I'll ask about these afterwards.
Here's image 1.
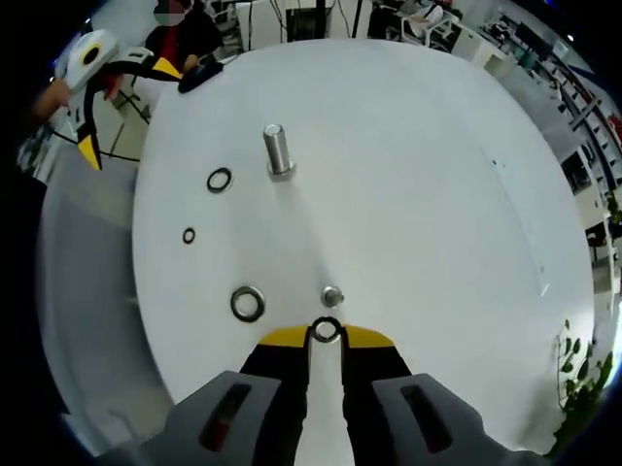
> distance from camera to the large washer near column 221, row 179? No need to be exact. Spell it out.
Twenty-two centimetres.
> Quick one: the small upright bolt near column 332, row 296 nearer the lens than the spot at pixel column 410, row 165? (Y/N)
Y.
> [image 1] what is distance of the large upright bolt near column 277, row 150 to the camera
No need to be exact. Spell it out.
Eighteen centimetres.
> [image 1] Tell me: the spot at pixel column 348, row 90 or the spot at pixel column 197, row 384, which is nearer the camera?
The spot at pixel column 197, row 384.
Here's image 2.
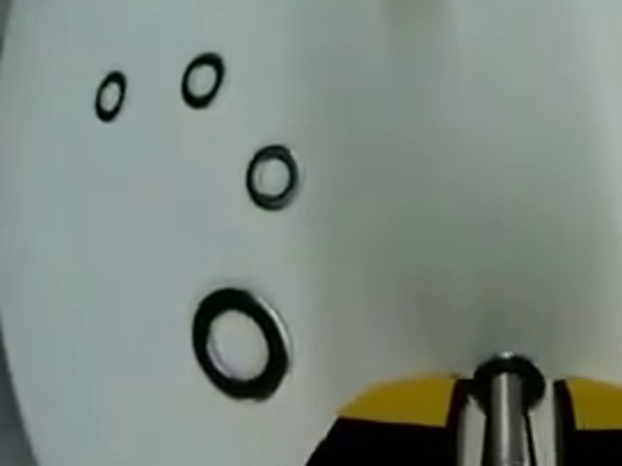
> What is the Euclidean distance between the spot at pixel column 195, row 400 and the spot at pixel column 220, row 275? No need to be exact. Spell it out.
Four centimetres.
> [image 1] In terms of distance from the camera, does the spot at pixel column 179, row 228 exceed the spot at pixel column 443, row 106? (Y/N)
N.
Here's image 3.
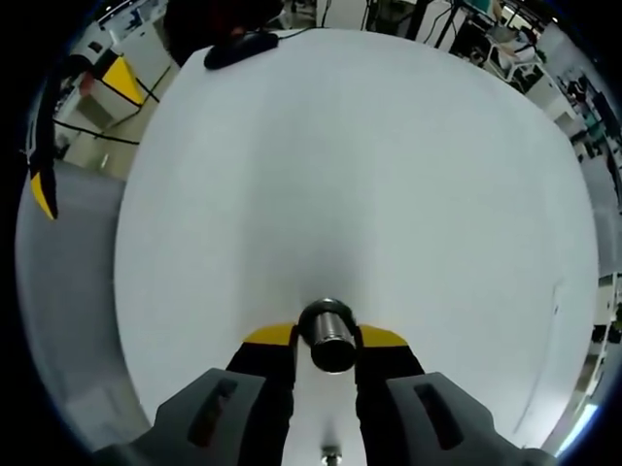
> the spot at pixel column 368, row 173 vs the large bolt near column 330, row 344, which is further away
The spot at pixel column 368, row 173.
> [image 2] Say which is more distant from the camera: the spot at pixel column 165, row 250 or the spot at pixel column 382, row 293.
The spot at pixel column 165, row 250.
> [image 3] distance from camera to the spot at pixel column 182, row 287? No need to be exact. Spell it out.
Fourteen centimetres.
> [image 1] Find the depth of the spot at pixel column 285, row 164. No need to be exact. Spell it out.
Twenty centimetres.
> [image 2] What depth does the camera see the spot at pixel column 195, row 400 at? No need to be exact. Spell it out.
Sixteen centimetres.
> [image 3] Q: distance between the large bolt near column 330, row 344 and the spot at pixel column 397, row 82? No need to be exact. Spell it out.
Twenty-six centimetres.
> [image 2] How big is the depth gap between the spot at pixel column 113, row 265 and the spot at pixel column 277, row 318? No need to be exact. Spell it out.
Three centimetres.
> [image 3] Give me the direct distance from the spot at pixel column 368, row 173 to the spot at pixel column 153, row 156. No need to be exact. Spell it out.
Twenty-two centimetres.
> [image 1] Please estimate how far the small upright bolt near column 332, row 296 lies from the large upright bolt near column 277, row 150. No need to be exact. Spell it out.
Fourteen centimetres.
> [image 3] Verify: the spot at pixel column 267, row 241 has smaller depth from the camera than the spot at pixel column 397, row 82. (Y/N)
Y.
